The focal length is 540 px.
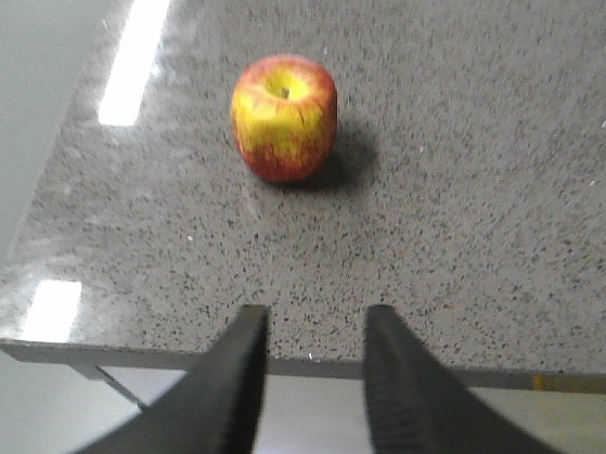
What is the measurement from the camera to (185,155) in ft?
1.178

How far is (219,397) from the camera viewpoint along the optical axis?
0.266 ft

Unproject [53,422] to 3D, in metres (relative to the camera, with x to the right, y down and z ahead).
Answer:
(-0.522, 0.409, 1.163)

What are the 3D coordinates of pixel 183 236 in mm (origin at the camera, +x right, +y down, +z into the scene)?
(-72, 6, 328)

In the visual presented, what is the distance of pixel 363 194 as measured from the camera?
1.134 ft

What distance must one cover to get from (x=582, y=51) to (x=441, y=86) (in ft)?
0.404

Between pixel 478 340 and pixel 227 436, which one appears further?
pixel 478 340

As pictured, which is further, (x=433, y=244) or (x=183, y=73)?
(x=183, y=73)

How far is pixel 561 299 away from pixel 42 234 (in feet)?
1.012

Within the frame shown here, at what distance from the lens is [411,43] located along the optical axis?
0.418 m

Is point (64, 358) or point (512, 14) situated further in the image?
point (512, 14)

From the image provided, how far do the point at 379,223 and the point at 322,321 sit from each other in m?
0.074

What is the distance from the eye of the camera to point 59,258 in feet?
1.048

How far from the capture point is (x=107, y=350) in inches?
11.64

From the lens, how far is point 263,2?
44.1cm

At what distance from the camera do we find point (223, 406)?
7.8 centimetres

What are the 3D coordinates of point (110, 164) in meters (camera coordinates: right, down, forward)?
(-0.126, -0.041, 0.354)

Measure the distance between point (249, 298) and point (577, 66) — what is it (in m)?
0.309

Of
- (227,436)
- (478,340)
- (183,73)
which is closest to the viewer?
(227,436)

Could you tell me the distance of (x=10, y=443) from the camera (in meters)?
1.107

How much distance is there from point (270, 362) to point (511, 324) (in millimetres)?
137

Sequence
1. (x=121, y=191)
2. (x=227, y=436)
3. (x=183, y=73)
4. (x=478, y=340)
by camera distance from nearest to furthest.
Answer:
(x=227, y=436), (x=478, y=340), (x=121, y=191), (x=183, y=73)

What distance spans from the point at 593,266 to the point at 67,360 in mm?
315
